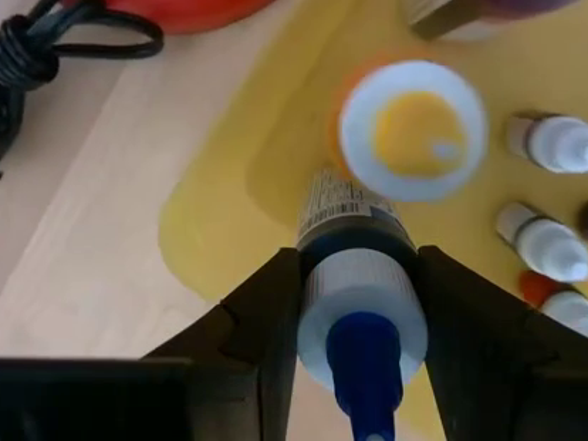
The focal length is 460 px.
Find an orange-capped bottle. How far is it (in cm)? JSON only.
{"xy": [414, 130], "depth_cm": 8.4}
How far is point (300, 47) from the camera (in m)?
0.18
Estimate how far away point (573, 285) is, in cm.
19.0
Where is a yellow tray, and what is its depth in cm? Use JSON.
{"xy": [270, 164], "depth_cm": 18.6}
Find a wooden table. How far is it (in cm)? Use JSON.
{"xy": [57, 271], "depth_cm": 19.9}
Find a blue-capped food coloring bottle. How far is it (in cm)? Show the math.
Position in the image: (357, 271)
Opposite edges: (301, 305), (421, 305)
Span in the image = 421 − 301 = 120 px
True span ≈ 2.2 cm
Depth = focal length × true span / span in the image = 460 × 2.2 / 120 = 8.4 cm
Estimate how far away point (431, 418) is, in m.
0.21
